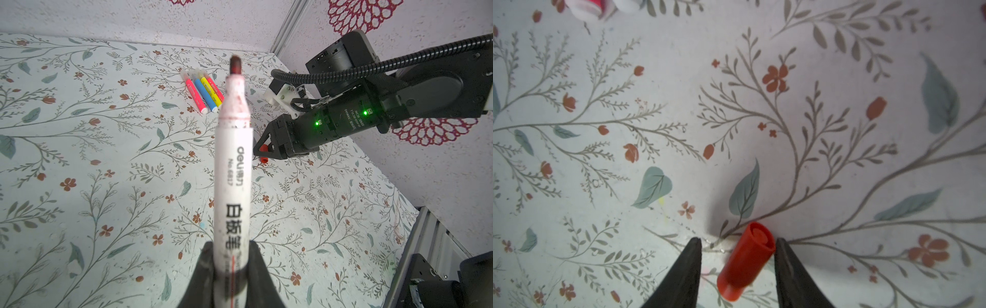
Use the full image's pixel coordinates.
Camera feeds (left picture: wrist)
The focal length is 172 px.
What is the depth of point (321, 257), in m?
0.306
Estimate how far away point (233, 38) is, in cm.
62.8
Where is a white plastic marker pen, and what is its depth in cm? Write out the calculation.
Pixel: (233, 173)
Endpoints: (214, 180), (251, 182)
Size in the image = √((251 − 214)² + (182 − 180)²) = 37 px
Real size ≈ 1.4 cm
Distance from the camera = focal length × real size / size in the image = 172 × 1.4 / 37 = 6.5 cm
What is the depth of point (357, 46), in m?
0.206
